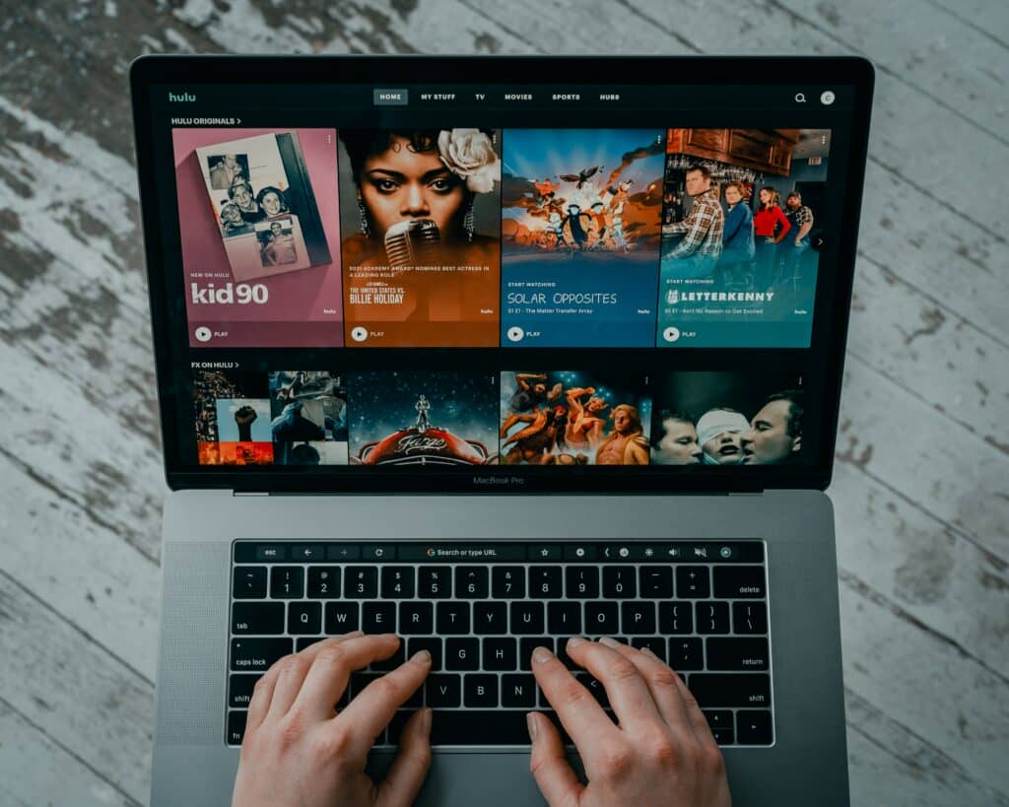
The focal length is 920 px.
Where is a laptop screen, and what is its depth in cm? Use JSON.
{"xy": [500, 283], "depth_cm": 46.5}
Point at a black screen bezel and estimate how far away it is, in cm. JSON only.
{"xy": [499, 76], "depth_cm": 44.1}
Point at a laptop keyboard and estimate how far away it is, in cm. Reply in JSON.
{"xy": [511, 622], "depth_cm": 47.1}
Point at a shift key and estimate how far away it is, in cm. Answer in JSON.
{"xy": [730, 689], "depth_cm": 46.7}
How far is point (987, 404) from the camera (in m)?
0.593
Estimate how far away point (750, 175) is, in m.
0.450
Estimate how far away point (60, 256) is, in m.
0.596
